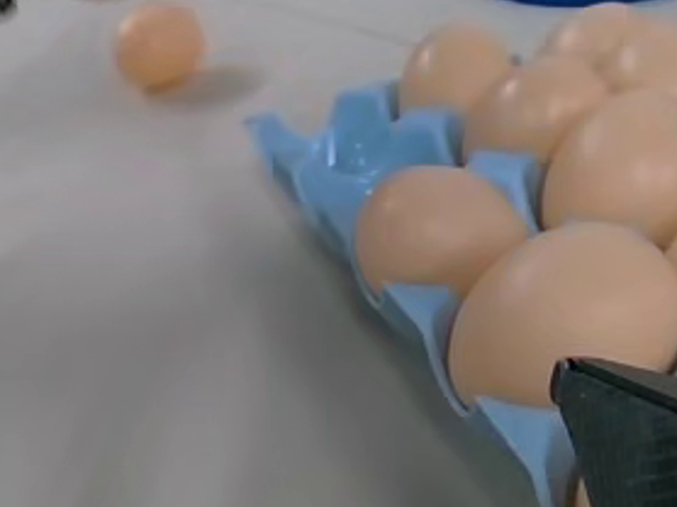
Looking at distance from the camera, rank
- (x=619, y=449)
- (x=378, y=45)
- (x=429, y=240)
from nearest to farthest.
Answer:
(x=619, y=449)
(x=429, y=240)
(x=378, y=45)

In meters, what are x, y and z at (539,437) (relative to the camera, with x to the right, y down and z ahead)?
(0.038, 0.036, 0.194)

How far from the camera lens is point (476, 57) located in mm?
342

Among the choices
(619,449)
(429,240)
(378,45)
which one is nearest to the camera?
(619,449)

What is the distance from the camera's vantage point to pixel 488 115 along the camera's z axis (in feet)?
1.006

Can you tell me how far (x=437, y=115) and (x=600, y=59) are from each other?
2.25 inches

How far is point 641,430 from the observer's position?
0.299 feet

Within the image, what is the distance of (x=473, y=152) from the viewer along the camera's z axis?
0.306 metres

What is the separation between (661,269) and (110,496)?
0.440 feet

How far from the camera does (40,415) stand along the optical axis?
255 millimetres

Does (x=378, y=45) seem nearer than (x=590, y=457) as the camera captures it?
No

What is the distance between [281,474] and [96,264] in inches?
5.09

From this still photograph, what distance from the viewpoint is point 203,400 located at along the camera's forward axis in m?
0.257

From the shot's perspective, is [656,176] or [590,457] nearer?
[590,457]

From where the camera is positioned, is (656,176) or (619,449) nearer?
(619,449)

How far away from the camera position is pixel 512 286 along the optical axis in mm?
220

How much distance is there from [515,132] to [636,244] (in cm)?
8.6

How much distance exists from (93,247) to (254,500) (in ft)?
0.483

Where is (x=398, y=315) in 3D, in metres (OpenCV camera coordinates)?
(0.014, 0.016, 0.251)

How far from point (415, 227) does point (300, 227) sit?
9.5 cm

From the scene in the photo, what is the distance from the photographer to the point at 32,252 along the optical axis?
0.339 metres

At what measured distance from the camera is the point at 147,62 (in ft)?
1.508

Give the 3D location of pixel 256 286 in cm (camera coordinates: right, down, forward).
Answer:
(-2.6, 1.0, 30.5)
